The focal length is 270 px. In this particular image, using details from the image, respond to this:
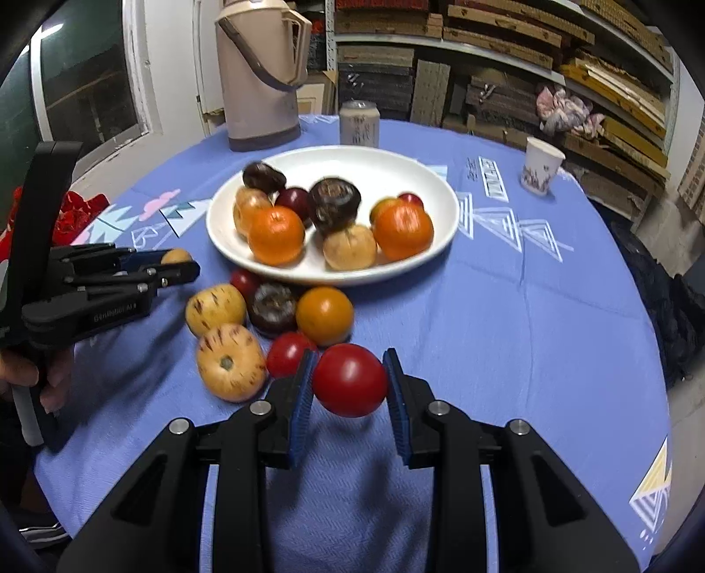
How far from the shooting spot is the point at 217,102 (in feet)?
3.895

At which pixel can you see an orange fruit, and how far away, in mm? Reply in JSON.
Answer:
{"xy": [325, 315], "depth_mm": 165}

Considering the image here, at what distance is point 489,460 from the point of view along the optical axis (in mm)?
62

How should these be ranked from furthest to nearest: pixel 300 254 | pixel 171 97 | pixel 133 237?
pixel 171 97
pixel 133 237
pixel 300 254

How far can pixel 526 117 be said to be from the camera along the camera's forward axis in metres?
0.876

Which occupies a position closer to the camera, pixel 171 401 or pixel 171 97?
pixel 171 401

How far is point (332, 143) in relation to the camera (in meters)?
0.452

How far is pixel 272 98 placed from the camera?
39.2 cm

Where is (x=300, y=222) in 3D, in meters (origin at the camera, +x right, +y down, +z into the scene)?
(-0.039, -0.054, 0.210)

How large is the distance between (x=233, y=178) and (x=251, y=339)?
0.224m

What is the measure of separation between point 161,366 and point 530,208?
0.475m

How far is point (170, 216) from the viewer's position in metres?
0.309

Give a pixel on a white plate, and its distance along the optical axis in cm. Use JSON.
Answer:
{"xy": [388, 163], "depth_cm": 32.7}

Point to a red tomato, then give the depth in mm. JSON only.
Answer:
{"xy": [350, 380], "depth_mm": 97}

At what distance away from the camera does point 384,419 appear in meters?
0.150

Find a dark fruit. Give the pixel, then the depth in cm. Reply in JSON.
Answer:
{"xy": [272, 306], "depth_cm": 18.2}

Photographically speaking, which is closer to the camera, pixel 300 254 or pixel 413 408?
pixel 413 408

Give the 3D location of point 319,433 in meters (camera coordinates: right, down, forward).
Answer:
(-0.017, 0.085, 0.145)

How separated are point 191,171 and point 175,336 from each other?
14.75 inches

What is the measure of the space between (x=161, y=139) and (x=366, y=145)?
1.313 metres

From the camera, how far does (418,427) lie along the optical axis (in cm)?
7.0
